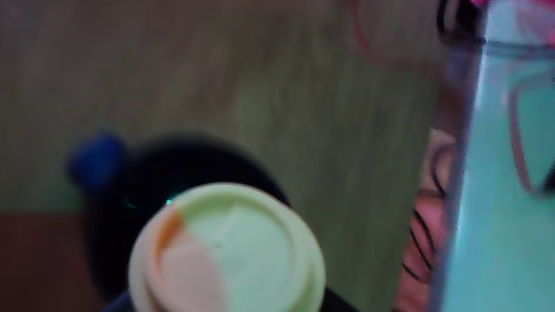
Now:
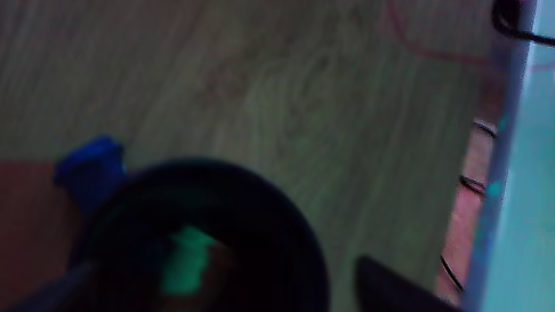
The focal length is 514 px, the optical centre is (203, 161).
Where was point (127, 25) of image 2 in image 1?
[126, 43]
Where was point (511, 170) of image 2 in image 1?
[466, 163]
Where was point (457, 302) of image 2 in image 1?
[423, 278]
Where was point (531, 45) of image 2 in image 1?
[481, 55]
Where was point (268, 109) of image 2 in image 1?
[252, 113]
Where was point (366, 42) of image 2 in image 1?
[336, 55]
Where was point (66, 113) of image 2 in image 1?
[75, 119]
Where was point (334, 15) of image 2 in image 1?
[307, 32]
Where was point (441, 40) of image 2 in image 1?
[402, 52]
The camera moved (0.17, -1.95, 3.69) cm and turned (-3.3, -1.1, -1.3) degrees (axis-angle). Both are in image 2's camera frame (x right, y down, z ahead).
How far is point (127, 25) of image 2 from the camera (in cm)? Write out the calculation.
Match in image 1: (126, 43)
Lens distortion: small
Without the rotation = (126, 43) rotated by (3.3, 1.1, 1.3) degrees = (138, 10)
Disparity in y = 10 - 25 = -15 px
Pixels from centre = 10 - 161 = -151 px
Depth = (focal length * move down - pixels from centre * move ahead) / disparity = (514 * (-1.95) - (-151) * 3.69) / (-15) = (-1002.3 - (-557.19)) / (-15) = -445.11 / (-15) = 29.7 cm
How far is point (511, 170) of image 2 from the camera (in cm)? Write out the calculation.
Match in image 1: (466, 163)
Lens distortion: small
Without the rotation = (466, 163) rotated by (3.3, 1.1, 1.3) degrees = (479, 139)
Disparity in x = 479 - 511 = -32 px
Pixels from centre = 479 - 203 = 276 px
Depth = (focal length * move right - pixels from centre * move ahead) / disparity = (514 * 0.17 - 276 * 3.69) / (-32) = (87.38 - 1018.44) / (-32) = -931.06 / (-32) = 29.1 cm
